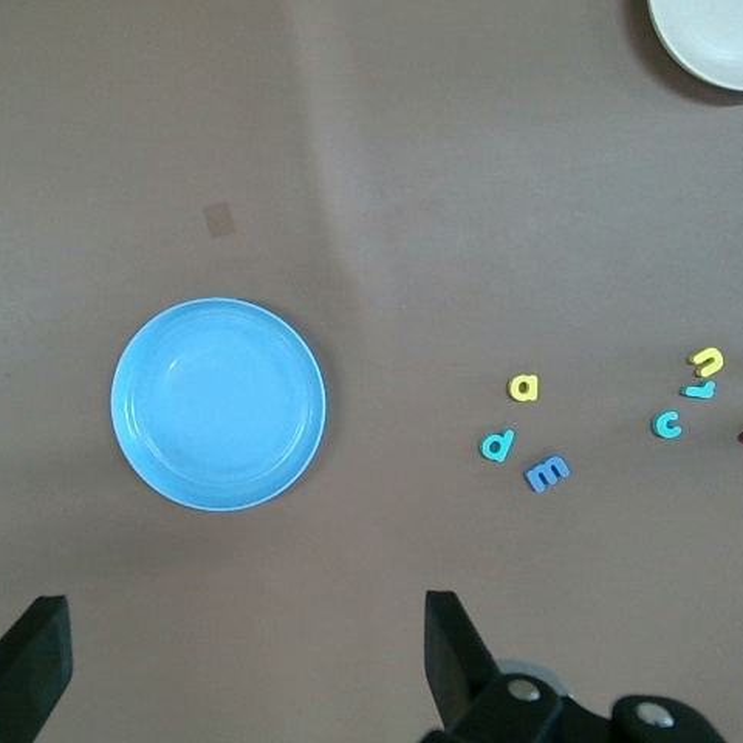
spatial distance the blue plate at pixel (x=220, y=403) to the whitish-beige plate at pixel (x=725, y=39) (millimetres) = 557
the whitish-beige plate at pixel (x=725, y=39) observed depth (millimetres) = 529
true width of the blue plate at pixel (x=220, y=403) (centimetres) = 20
